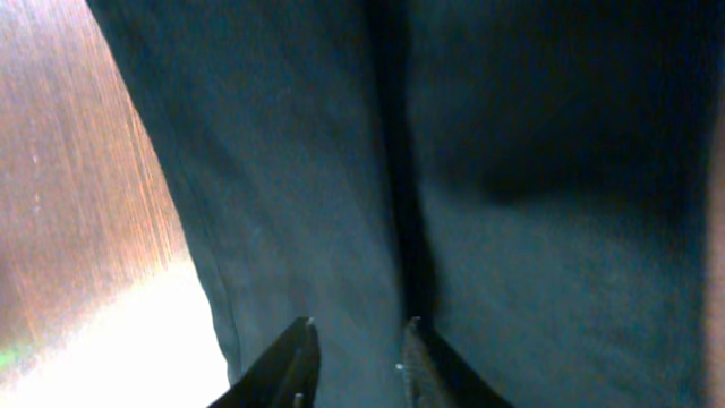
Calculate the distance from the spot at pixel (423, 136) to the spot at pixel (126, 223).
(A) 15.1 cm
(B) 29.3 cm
(A) 15.1 cm
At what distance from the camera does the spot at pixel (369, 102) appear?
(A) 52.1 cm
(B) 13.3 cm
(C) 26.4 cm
(B) 13.3 cm
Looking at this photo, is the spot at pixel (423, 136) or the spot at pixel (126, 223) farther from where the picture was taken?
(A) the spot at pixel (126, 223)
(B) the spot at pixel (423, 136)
(A) the spot at pixel (126, 223)
